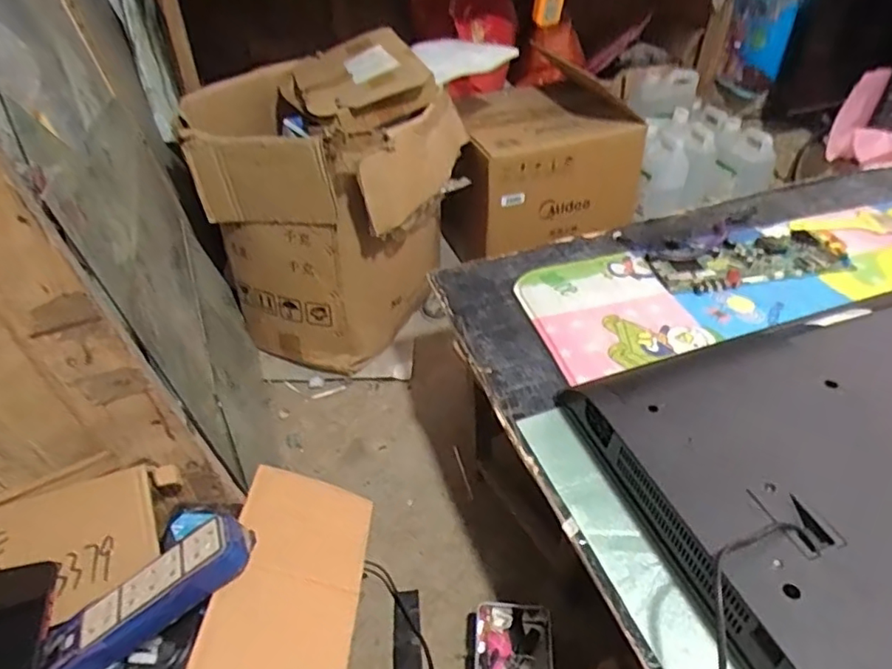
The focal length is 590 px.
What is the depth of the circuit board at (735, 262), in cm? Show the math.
Endpoints: (655, 275), (842, 241)
Physical size ≈ 28.9 cm
Apparent size = √((842 − 655)² + (275 − 241)²) = 190 px
Depth = focal length × physical size ÷ apparent size = 590 × 28.9 ÷ 190 = 89.7 cm
